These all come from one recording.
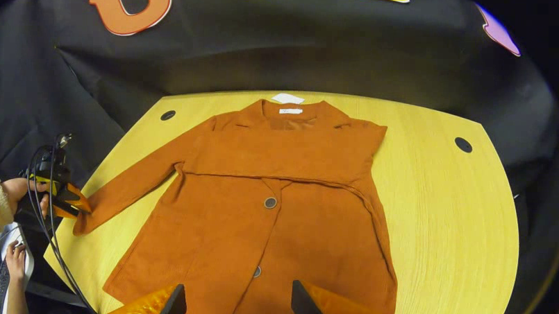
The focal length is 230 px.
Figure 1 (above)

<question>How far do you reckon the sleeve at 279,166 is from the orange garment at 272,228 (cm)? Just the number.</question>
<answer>13.6</answer>
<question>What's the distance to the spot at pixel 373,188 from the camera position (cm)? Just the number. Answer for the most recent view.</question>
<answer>35.5</answer>
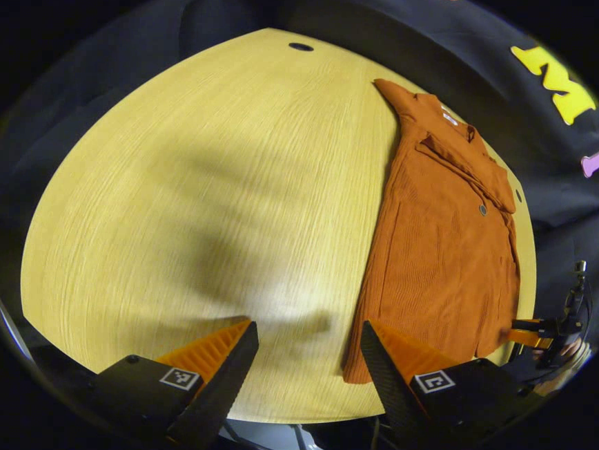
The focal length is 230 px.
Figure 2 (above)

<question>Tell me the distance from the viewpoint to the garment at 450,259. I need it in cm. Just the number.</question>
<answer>21.8</answer>
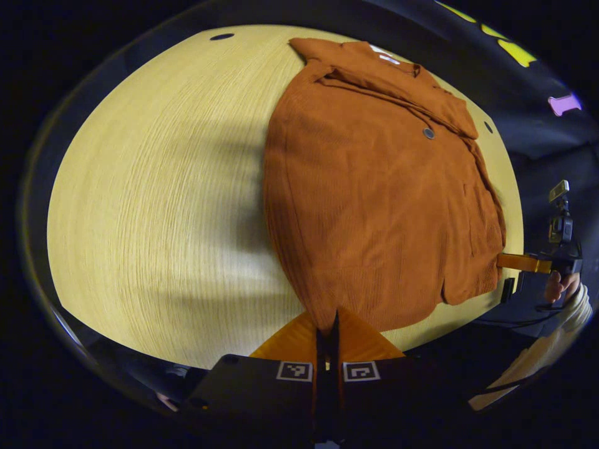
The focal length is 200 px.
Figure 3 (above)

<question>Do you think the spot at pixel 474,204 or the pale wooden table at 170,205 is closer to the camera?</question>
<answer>pale wooden table at 170,205</answer>
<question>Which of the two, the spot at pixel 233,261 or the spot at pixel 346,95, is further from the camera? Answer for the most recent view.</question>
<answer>spot at pixel 346,95</answer>
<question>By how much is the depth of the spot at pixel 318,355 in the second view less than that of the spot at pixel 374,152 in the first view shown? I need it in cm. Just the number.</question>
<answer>26.6</answer>
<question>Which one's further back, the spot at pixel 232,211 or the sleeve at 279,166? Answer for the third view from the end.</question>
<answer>sleeve at 279,166</answer>
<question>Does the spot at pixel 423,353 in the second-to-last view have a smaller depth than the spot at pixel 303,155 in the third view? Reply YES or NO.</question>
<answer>YES</answer>
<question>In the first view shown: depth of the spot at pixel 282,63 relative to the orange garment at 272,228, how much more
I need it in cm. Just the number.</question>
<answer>23.0</answer>
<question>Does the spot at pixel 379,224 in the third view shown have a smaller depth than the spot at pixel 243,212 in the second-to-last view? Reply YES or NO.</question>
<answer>NO</answer>
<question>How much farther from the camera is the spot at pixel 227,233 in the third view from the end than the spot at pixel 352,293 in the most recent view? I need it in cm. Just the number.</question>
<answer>12.4</answer>
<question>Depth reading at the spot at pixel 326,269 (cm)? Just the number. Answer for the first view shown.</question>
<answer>26.5</answer>
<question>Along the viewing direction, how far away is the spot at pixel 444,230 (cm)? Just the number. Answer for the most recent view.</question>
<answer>24.5</answer>
